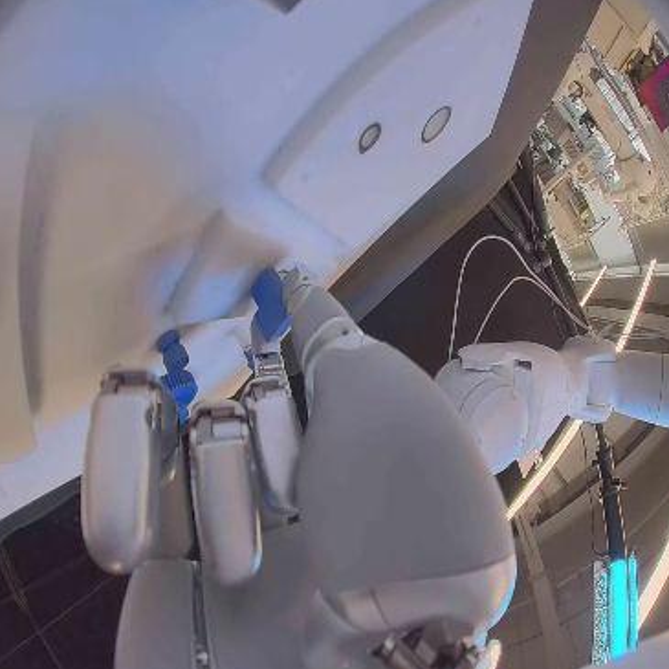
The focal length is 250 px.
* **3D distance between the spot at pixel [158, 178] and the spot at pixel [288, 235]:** 7.4 centimetres.
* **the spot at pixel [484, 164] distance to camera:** 25.5 centimetres.
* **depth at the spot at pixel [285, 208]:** 10.9 centimetres.
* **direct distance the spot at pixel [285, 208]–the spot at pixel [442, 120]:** 9.6 centimetres.
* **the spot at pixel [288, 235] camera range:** 12.5 centimetres.
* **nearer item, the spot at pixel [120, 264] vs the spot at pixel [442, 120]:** The spot at pixel [120, 264].
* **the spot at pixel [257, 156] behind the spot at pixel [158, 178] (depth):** 2.2 centimetres.
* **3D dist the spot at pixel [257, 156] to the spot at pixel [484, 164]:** 30.4 centimetres.
